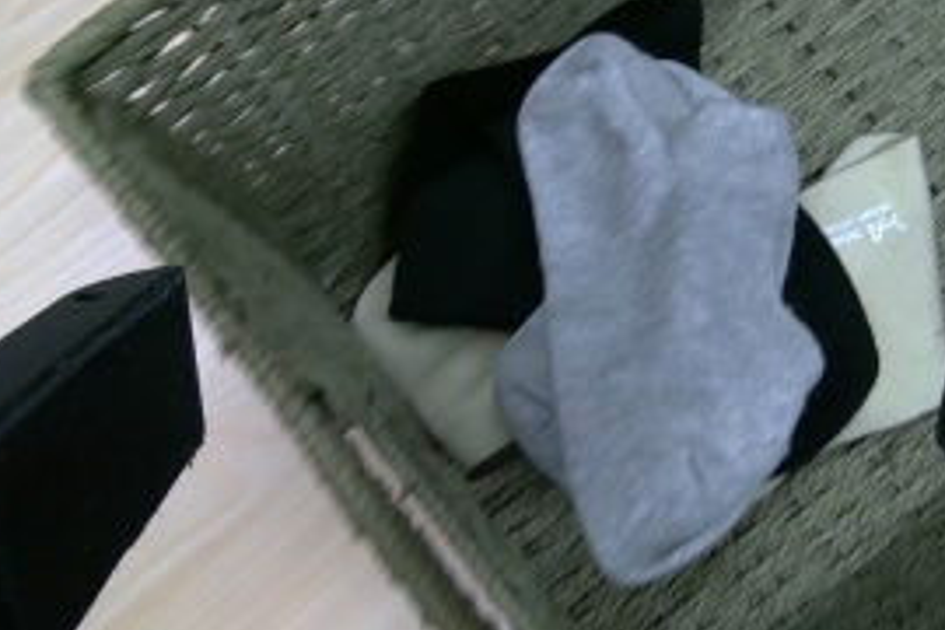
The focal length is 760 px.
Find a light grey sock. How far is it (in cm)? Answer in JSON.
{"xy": [659, 369], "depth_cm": 16.6}
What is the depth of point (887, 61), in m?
0.258
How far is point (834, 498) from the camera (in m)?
0.243
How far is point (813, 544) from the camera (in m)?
0.241
